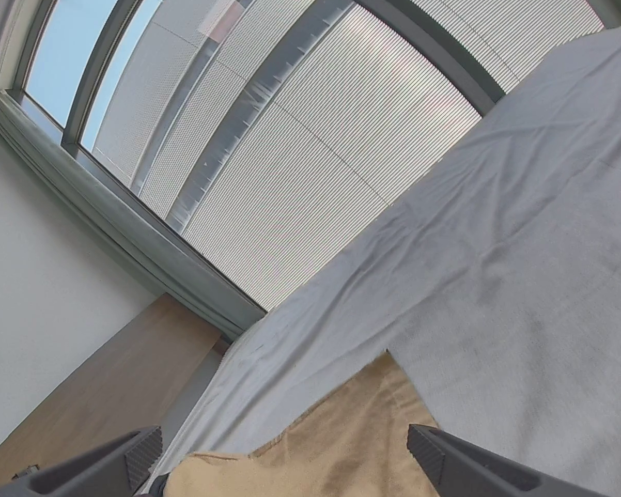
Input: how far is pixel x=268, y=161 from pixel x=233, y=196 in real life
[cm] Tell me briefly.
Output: The direct distance between pixel x=233, y=196 and pixel x=268, y=161 works out to 23.3 cm.
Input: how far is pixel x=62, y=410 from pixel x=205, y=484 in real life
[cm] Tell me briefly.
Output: The direct distance between pixel x=205, y=484 and pixel x=62, y=410 works out to 82.7 cm.
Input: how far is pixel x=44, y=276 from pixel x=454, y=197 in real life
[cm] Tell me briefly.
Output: The direct distance between pixel x=454, y=197 and pixel x=44, y=276 works out to 163.6 cm.
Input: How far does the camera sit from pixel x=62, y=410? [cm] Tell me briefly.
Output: The range from the camera to pixel x=62, y=410 is 58.5 cm.
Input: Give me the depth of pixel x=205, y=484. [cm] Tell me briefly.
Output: The range from the camera to pixel x=205, y=484 is 26.4 cm.
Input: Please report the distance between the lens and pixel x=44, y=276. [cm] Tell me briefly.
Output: The camera sees pixel x=44, y=276 at a depth of 92.1 cm.
